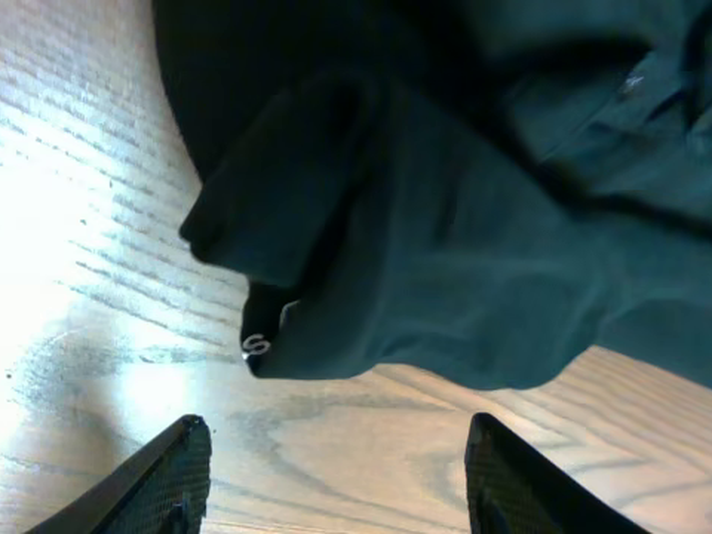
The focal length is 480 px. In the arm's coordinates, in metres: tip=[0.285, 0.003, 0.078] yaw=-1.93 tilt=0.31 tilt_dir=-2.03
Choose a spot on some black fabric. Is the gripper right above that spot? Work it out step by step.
Black fabric: pixel (497, 169)
Spot straight below the gripper: (248, 249)
Error right in the picture ≈ 0.078 m
Error up in the picture ≈ 0.030 m
Picture right, in the arm's axes = (cos(yaw), sin(yaw)) = (cos(-1.93), sin(-1.93)) = (-0.352, -0.936)
Picture up, in the arm's axes = (-sin(yaw), cos(yaw)) = (0.936, -0.352)
Move = error right × picture right + error up × picture up = 0.078 × (-0.352, -0.936) + 0.030 × (0.936, -0.352) = (0.001, -0.084) m
New position = tip + move = (0.285, 0.003) + (0.001, -0.084) = (0.286, -0.081) m
Length of the move = √(0.001² + (-0.084)²) = 0.084 m
Lined up (within 0.02 m)? 0.084 ≥ 0.02, so no
